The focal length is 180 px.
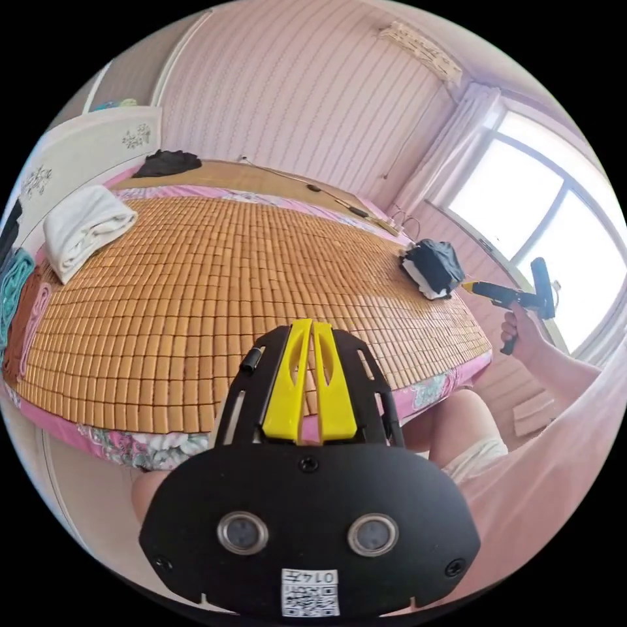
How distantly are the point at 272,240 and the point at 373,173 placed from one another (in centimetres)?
187.9

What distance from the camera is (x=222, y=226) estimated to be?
528 millimetres

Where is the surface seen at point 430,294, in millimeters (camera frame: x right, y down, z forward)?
(515, -109, 727)

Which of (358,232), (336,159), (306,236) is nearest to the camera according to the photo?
(306,236)

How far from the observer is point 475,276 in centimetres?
130.9

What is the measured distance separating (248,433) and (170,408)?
263mm

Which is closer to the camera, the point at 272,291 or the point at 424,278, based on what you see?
the point at 272,291

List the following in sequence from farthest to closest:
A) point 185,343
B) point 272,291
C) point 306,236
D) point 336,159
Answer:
point 336,159 > point 306,236 > point 272,291 > point 185,343

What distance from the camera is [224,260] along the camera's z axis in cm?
43.9

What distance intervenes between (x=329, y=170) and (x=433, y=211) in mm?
1218

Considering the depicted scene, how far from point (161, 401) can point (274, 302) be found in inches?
11.99

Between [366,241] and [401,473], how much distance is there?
0.997m

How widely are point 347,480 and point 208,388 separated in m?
0.286

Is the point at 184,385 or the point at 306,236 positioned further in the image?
the point at 306,236

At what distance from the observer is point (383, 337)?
47.5 centimetres

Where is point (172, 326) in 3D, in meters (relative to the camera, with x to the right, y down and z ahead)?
(-0.269, 0.014, 0.283)

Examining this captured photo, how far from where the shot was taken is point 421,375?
1.456 ft

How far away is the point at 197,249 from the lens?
1.391 ft

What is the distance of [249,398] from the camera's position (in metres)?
0.071

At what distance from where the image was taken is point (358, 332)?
454 mm

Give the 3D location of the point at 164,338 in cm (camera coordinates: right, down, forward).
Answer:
(-27.4, 3.5, 26.3)

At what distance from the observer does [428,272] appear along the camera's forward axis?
72.7 cm

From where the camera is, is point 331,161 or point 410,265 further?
point 331,161
